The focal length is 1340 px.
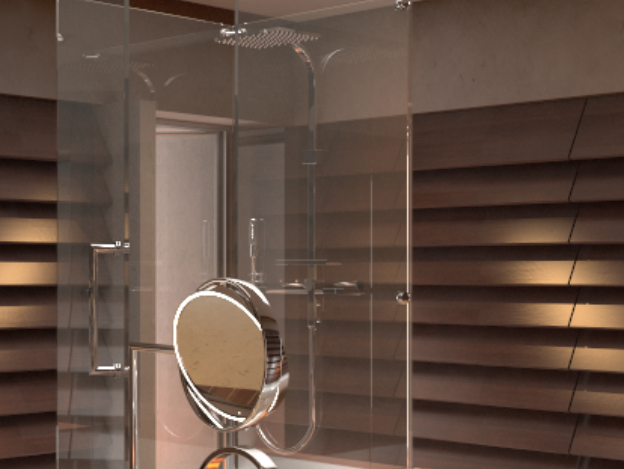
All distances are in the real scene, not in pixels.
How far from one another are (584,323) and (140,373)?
2.15 m

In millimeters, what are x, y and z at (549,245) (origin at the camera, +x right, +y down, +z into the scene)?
(1093, 51, 6340)

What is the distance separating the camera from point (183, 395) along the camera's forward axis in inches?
205

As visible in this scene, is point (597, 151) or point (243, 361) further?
point (597, 151)

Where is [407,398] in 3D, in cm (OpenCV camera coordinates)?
(34, 59, 482)

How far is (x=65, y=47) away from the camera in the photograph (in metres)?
4.64

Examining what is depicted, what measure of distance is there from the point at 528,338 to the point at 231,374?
4902 mm

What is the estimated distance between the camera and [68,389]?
457 cm

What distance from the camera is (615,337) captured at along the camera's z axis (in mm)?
6091

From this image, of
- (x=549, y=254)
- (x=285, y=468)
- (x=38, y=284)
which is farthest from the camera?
(x=549, y=254)

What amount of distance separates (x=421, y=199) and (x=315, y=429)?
2478mm

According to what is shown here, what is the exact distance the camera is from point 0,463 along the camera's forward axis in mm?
5834

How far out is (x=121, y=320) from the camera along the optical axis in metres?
3.97

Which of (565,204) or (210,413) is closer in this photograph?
(210,413)

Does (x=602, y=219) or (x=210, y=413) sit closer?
(x=210, y=413)

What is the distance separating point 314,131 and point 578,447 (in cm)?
242

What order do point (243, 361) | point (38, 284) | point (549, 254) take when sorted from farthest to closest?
point (549, 254) > point (38, 284) > point (243, 361)

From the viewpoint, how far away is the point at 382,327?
471cm

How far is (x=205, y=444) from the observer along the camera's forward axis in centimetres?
528

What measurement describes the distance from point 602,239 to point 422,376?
47.4 inches

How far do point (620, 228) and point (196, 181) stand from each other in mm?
1962

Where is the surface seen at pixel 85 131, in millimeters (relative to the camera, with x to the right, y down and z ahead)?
(-750, -340, 4384)

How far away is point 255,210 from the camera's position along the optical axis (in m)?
4.23
